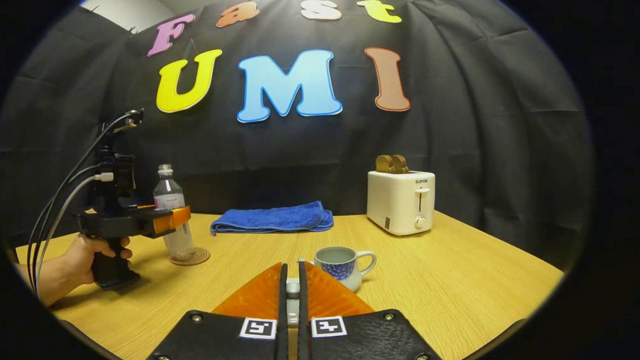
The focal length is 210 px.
Question: In this image, is point (427,70) over 200 centimetres away from the camera?
a: Yes b: No
Answer: b

Question: In this image, is point (459,154) over 100 centimetres away from the camera?
a: Yes b: No
Answer: b

Question: In this image, is point (214,145) over 32 centimetres away from the camera?
a: No b: Yes
Answer: b

Question: In this image, is point (254,138) over 40 centimetres away from the camera?
a: No b: Yes
Answer: b

Question: In this image, is point (453,150) over 26 centimetres away from the camera?
a: Yes b: No
Answer: a

